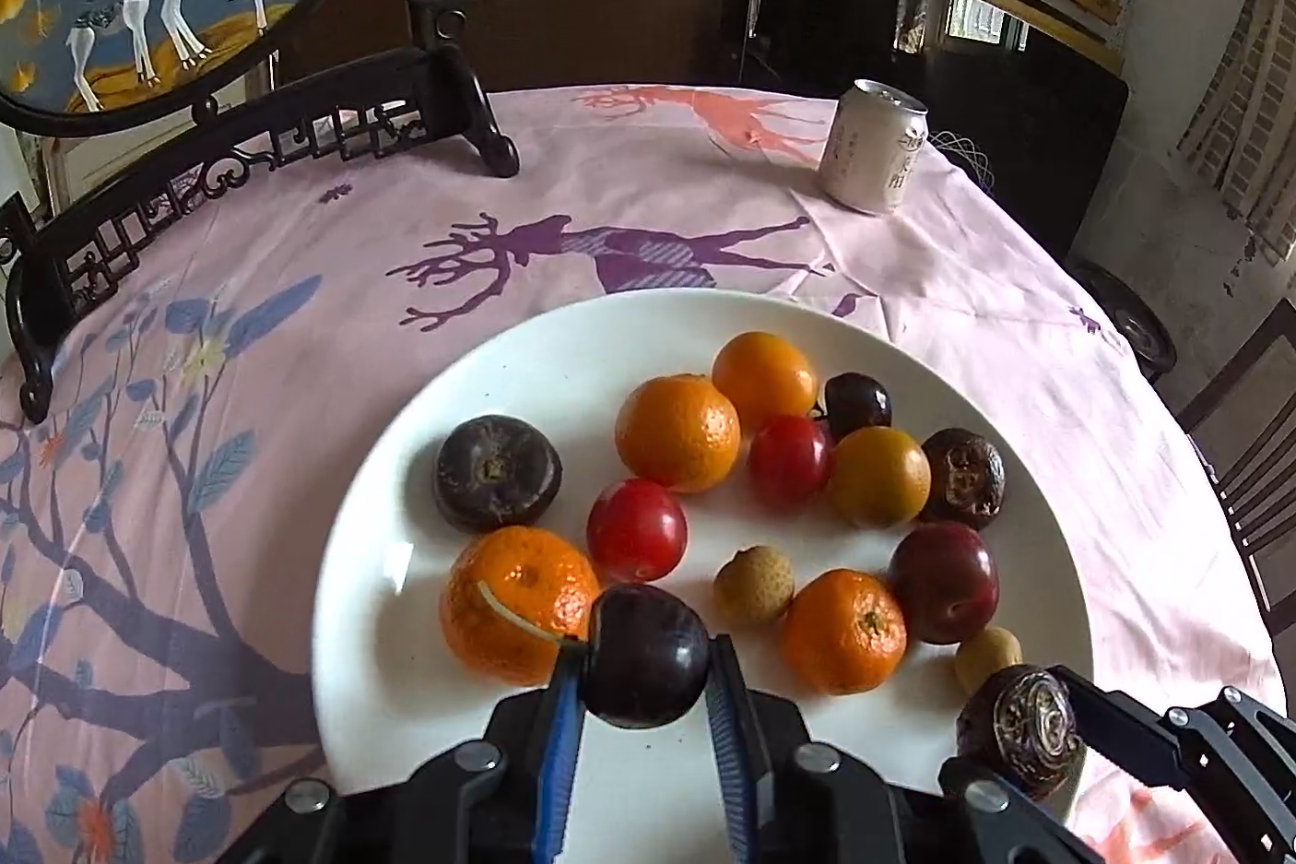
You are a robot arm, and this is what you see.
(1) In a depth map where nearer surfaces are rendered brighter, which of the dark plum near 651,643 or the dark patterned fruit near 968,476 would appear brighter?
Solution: The dark plum.
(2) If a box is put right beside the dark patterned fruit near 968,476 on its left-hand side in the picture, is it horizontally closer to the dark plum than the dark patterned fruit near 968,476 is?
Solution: Yes.
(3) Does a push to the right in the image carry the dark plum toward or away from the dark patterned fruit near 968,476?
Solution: Toward.
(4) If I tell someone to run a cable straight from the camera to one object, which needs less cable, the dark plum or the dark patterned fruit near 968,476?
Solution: The dark plum.
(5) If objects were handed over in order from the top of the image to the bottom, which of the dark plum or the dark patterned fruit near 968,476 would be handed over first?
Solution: The dark patterned fruit.
